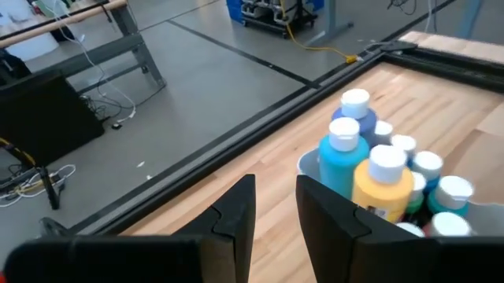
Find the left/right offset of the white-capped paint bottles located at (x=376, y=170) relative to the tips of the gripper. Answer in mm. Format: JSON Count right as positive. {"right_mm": 92}
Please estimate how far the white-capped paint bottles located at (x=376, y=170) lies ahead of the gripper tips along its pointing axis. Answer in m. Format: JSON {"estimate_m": 0.095}
